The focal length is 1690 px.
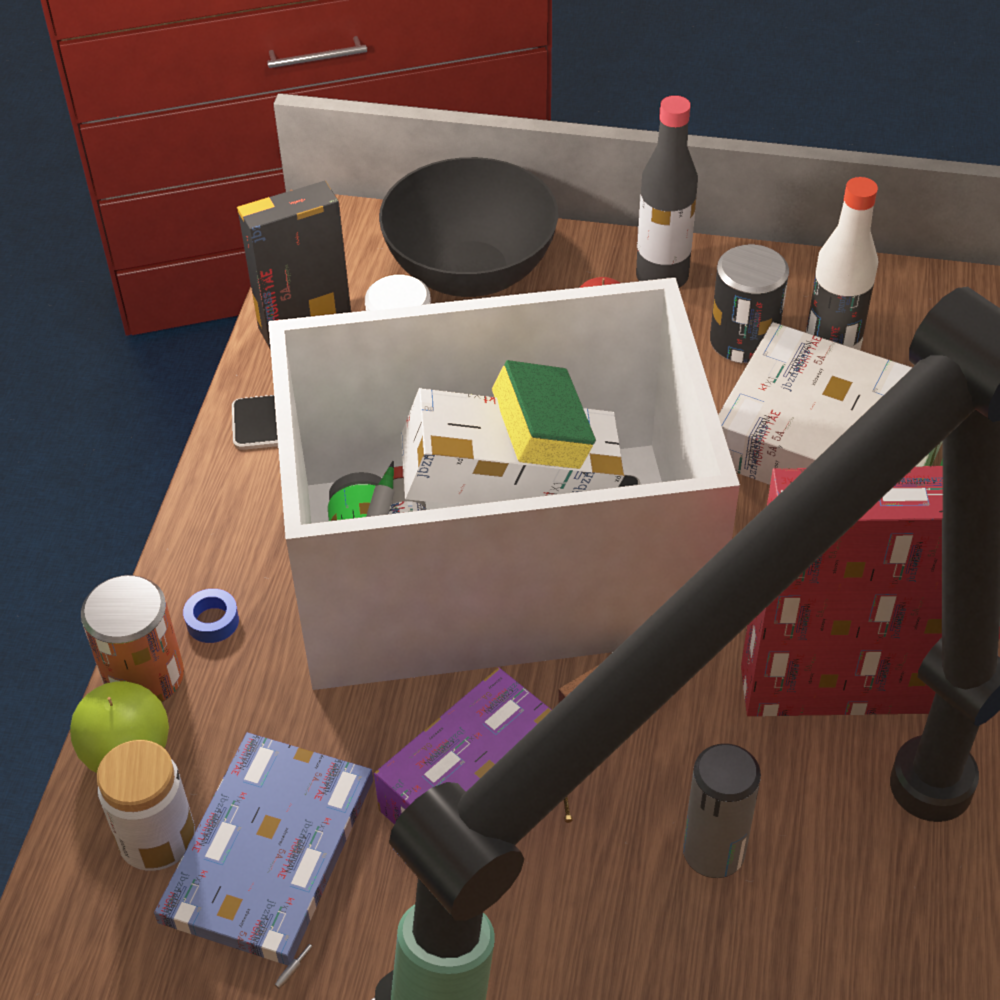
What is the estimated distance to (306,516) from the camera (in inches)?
61.38

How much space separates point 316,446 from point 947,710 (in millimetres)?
662

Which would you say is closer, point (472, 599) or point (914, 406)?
point (914, 406)

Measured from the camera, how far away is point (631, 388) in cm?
166.8

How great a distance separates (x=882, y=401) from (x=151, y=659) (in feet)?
2.530

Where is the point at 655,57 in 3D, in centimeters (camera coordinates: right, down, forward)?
(31.6, -90.0, 343.5)

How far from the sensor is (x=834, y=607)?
1401 mm

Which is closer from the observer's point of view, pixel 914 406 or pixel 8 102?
pixel 914 406

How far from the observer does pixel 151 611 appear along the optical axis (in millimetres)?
1475

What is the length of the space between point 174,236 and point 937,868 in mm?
1795

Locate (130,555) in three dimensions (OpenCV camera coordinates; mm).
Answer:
(-572, 86, 2612)

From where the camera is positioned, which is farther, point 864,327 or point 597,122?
point 597,122

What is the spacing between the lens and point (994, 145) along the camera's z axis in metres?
3.234

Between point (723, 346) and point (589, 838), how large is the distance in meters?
0.601

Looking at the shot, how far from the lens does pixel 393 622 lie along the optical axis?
1491 millimetres

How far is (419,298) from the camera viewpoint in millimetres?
1712

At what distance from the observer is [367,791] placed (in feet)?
4.846
